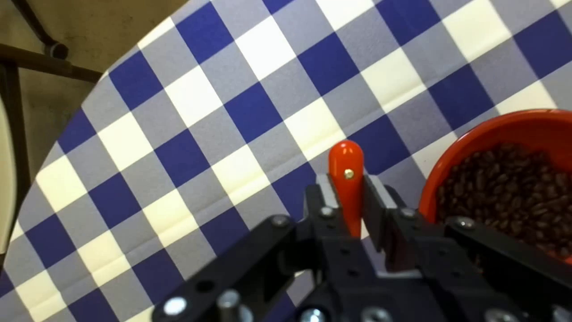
Depth reading at the red bowl at pixel (428, 197)? No need to be exact.
=> I'd estimate 235 mm.
What is the depth value of the spoon at pixel (346, 163)? No need to be exact.
=> Estimated at 165 mm.
how far away is point (27, 75) from point (260, 86)
No need to be exact.
=> About 1254 mm.
